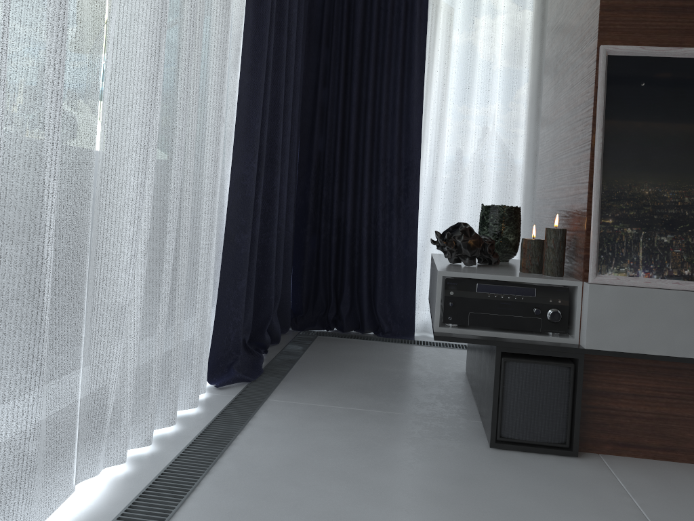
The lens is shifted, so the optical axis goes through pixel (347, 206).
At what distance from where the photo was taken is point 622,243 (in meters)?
1.74

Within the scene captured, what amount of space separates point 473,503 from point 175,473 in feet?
2.36

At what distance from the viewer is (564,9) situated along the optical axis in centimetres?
225

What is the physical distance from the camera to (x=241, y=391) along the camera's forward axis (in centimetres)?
212

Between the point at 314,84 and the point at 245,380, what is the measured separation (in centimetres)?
174

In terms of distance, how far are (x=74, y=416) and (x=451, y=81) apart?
2.66 m

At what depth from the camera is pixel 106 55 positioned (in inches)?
50.1

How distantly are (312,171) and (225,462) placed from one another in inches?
76.3

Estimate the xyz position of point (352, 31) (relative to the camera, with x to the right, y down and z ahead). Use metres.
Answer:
(0.03, -0.98, 3.35)

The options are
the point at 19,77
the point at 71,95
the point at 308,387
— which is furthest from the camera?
the point at 308,387

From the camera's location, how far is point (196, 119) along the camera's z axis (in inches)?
70.8

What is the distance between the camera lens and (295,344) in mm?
2905

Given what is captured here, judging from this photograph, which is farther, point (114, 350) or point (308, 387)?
point (308, 387)

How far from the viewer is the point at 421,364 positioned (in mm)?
2685

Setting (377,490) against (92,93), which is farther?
(377,490)

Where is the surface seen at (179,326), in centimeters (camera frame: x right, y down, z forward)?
(-49, 35, 175)

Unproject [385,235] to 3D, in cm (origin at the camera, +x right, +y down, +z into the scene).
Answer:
(21, 16, 328)

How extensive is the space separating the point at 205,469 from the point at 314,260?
75.0 inches

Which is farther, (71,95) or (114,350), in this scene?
(114,350)

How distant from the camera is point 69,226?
1200mm

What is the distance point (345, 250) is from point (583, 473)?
1.82 metres

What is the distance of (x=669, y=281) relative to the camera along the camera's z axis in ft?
5.61

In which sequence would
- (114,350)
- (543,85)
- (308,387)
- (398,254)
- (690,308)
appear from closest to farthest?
(114,350), (690,308), (308,387), (543,85), (398,254)
